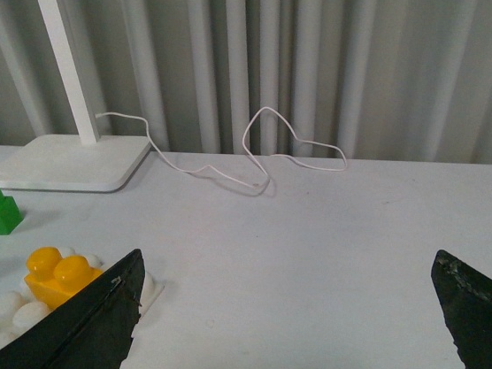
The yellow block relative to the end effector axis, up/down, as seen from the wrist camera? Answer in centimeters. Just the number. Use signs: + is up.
-13.5
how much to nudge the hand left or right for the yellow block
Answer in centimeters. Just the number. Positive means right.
-16.3
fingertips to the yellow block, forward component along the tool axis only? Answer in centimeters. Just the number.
12.3
